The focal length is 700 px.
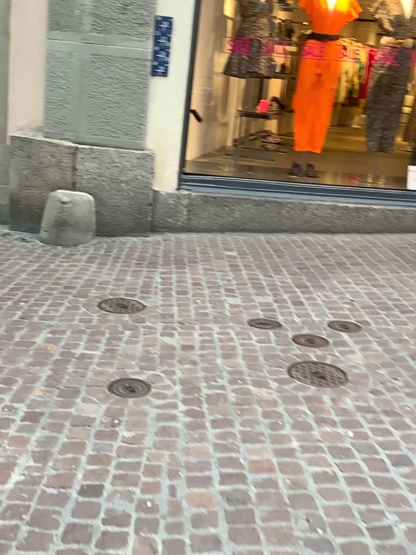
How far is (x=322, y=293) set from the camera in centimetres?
466

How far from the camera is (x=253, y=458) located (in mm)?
2660

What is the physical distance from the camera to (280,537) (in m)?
2.20

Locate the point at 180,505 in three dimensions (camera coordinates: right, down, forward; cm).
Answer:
(-9, 76, 234)

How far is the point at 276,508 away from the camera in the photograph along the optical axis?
2.35 metres

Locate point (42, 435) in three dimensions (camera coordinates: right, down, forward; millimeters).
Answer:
(-649, 619, 2732)

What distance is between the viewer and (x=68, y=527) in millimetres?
2175

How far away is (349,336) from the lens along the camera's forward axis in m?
3.97

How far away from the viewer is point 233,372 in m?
3.44

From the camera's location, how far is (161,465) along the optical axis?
2574 millimetres

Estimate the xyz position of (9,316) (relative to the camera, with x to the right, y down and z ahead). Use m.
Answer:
(-1.15, 0.23, 4.02)

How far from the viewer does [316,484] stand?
8.21 ft
